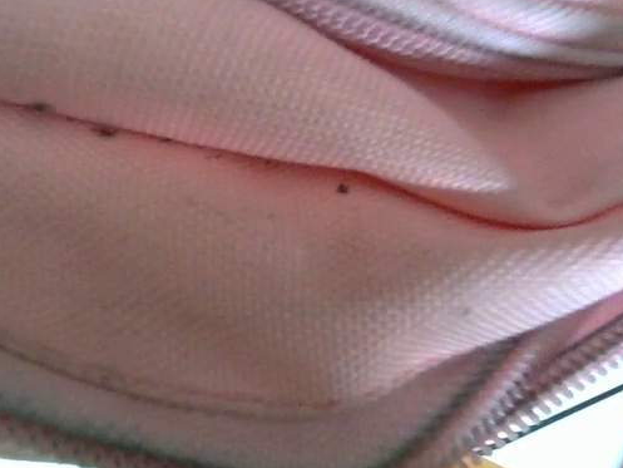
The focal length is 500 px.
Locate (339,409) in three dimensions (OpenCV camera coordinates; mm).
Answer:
(4, 25, 70)

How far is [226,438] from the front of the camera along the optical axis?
71 mm

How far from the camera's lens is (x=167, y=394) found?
0.075 m

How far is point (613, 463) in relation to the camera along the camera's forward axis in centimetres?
20.3

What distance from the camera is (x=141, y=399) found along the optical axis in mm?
75

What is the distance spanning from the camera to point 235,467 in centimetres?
7.0

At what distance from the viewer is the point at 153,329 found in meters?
0.076

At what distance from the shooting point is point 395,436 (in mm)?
71

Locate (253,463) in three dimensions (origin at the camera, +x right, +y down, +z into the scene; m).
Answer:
(-0.008, 0.033, 0.071)

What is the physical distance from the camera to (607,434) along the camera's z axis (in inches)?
7.80

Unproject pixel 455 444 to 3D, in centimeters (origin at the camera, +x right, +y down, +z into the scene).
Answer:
(2.1, 3.0, 7.0)

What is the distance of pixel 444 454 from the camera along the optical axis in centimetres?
6.9
